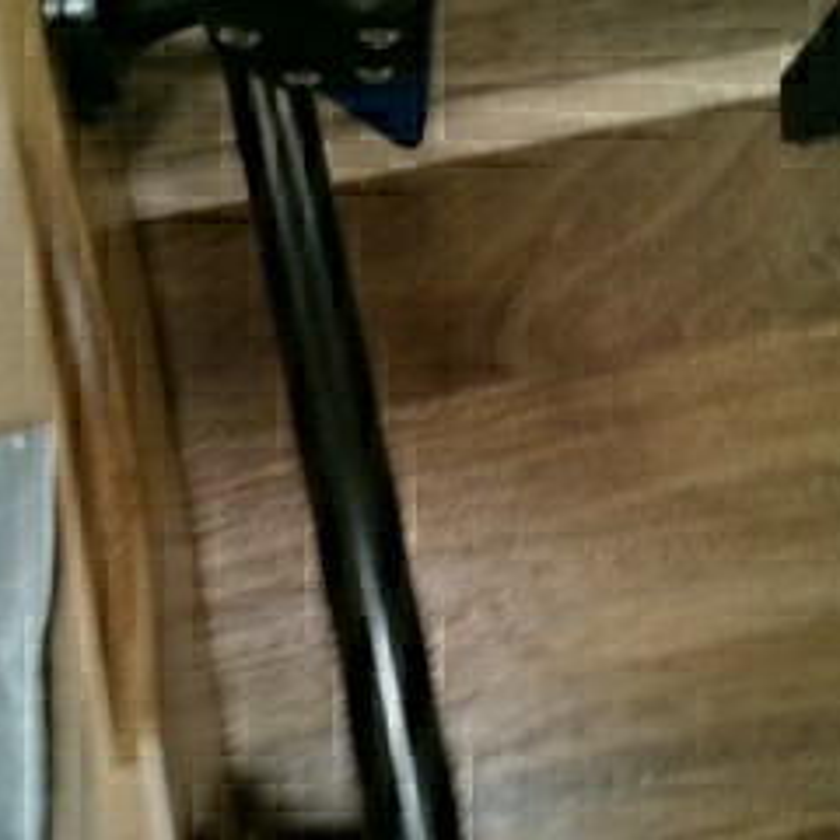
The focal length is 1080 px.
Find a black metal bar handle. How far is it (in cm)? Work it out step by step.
Position in the image: (316, 309)
Edges: (303, 456), (382, 441)
Size in pixels = √((382 - 303)² + (456 - 441)²) = 80 px
Physical size ≈ 1.9 cm
Depth = focal length × physical size / size in pixels = 1080 × 1.9 / 80 = 25.6 cm
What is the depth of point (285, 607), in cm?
31.7
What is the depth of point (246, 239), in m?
0.333
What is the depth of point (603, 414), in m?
0.329
